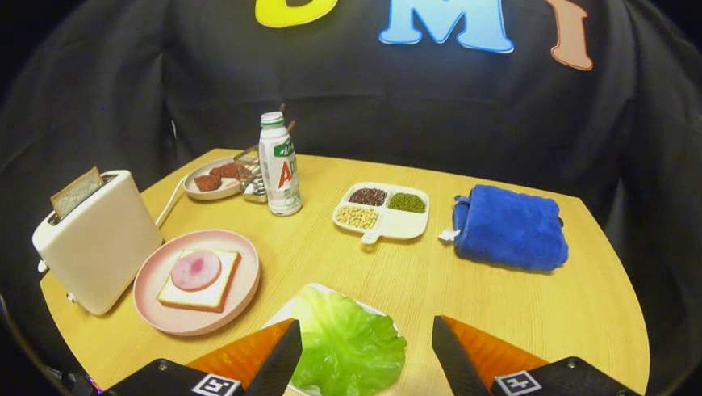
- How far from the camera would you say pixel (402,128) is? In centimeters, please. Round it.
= 65
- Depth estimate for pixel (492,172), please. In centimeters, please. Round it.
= 63
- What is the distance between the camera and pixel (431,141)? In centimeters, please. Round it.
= 65
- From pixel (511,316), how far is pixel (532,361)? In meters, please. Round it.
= 0.20
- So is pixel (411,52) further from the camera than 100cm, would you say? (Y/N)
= N.
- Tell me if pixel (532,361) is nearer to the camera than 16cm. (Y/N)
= Y.
